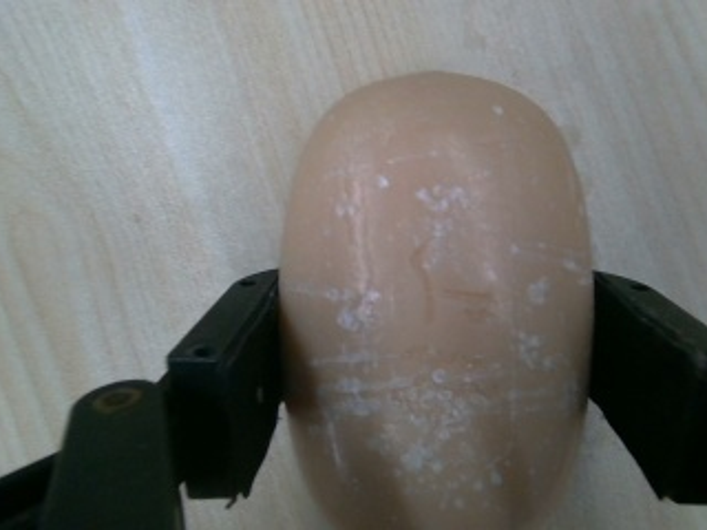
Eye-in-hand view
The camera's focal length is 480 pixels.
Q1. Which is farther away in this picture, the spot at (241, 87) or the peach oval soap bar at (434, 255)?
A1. spot at (241, 87)

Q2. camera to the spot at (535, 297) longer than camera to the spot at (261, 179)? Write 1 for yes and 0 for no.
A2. 0

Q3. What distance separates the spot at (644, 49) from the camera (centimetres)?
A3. 10.0

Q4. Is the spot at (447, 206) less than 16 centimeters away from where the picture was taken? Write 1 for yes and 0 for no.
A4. 1

